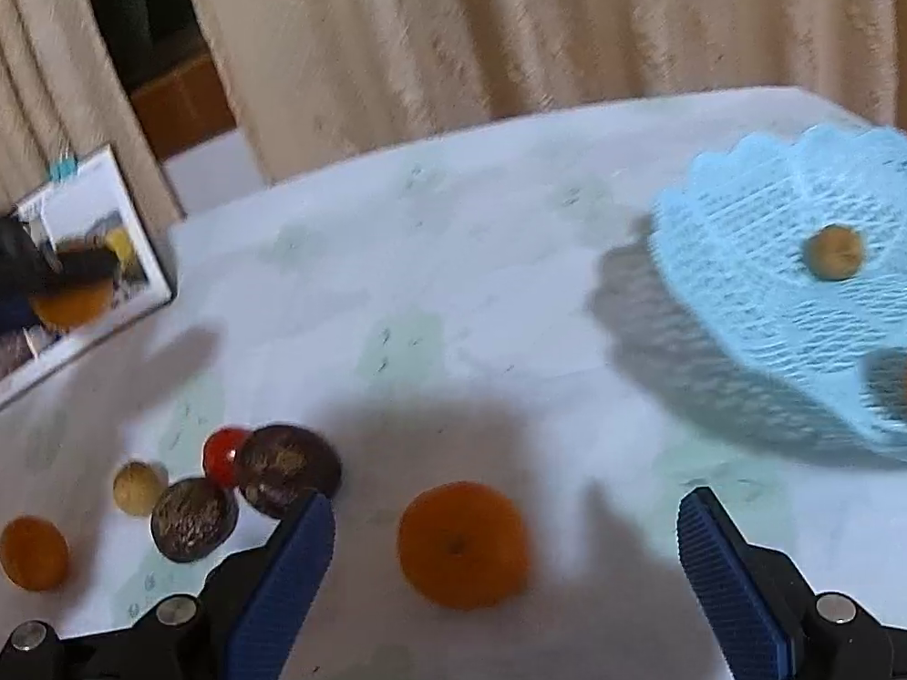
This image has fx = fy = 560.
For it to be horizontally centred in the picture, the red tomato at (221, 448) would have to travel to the right.
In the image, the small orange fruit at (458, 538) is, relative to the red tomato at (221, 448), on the right.
